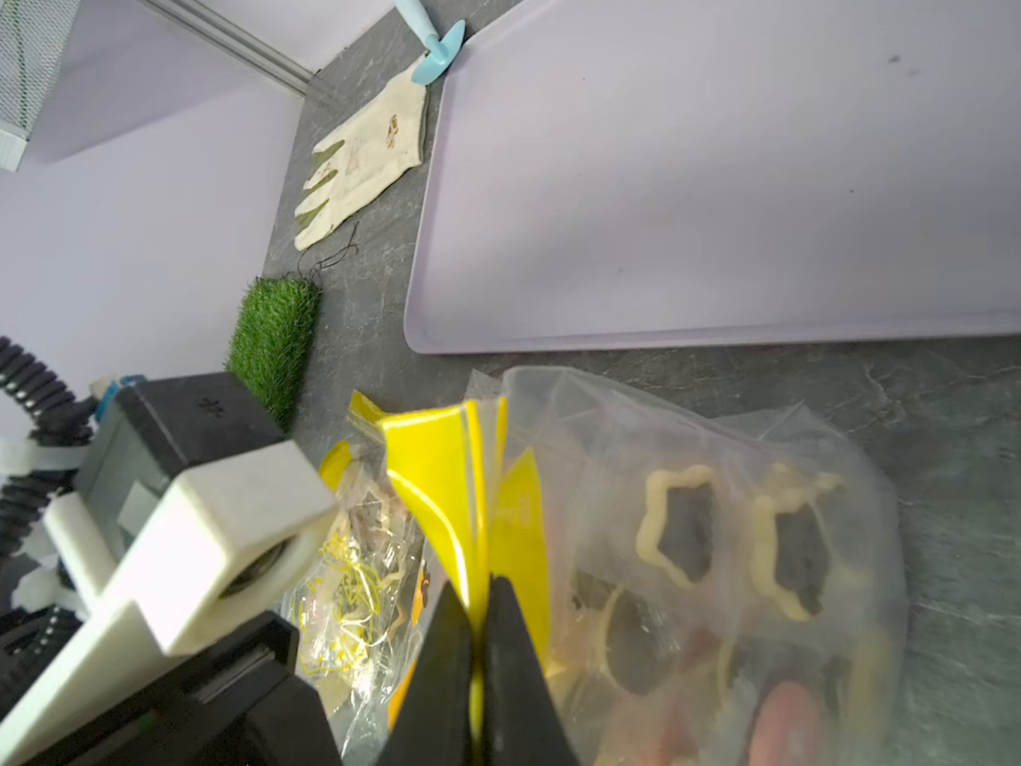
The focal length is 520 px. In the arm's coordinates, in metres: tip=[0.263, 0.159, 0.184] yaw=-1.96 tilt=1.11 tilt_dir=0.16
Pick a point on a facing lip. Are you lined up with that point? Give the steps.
Facing lip: at (447, 492)
Where the gripper would land, going straight down: (790, 586)
Error right in the picture: about 0.008 m, after correcting for the viewing angle (in raw pixels, the point is left of the landing spot)
Error up in the picture: about 0.018 m
Picture right, in the arm's axes = (cos(yaw), sin(yaw)) = (cos(-1.96), sin(-1.96)) = (-0.379, -0.925)
Picture up, in the arm's axes = (-sin(yaw), cos(yaw)) = (0.925, -0.379)
Move = error right * picture right + error up * picture up = 0.008 * (-0.379, -0.925) + 0.018 * (0.925, -0.379) = (0.014, -0.014) m
Goal = tip + move = (0.263, 0.159) + (0.014, -0.014) = (0.277, 0.145) m
Distance to move = sqrt(0.014^2 + (-0.014)^2) = 0.01980 m
Lined up (within 0.02 m)? 0.01980 < 0.02, so yes
